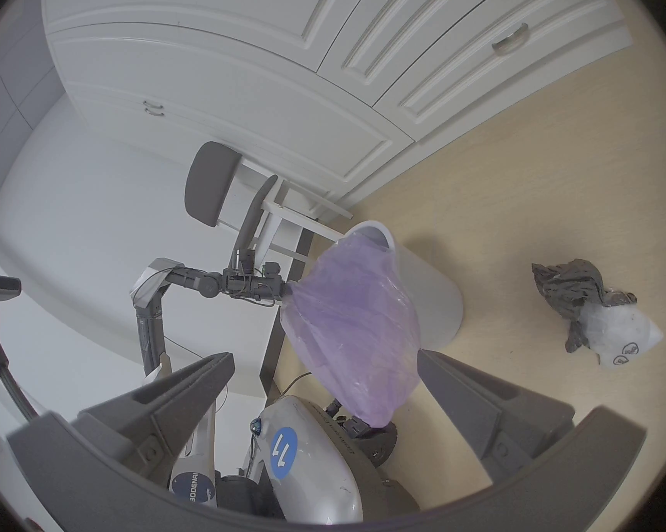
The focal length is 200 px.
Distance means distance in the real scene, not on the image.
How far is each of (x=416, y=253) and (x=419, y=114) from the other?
398mm

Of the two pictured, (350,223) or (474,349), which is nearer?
(474,349)

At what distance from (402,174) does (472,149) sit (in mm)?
298

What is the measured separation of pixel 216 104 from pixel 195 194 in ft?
1.366

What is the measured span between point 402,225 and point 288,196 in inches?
26.36

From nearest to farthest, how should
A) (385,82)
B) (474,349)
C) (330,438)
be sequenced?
(330,438) < (474,349) < (385,82)

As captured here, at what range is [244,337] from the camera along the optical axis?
1147 millimetres

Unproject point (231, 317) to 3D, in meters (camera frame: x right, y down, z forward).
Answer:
(-0.621, 0.320, 1.124)

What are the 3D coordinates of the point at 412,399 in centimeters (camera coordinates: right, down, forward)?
(17.9, 29.6, 38.3)

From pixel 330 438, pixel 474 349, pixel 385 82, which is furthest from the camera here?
pixel 385 82

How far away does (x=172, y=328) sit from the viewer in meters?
0.949

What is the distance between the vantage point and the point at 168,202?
0.937 m

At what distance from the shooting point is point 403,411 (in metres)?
0.385

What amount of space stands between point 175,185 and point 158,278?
97.2 cm

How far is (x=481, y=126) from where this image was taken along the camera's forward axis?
16.25 inches

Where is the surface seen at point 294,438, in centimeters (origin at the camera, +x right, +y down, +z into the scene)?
(-5.9, 28.6, 26.6)

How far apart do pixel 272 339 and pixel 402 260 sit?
3.864ft

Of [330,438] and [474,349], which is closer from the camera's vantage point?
[330,438]

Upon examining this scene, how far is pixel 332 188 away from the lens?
2.943 feet

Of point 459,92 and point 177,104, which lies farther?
point 177,104

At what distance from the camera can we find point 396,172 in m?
0.708

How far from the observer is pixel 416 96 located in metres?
0.400

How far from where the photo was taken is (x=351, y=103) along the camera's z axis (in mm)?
467
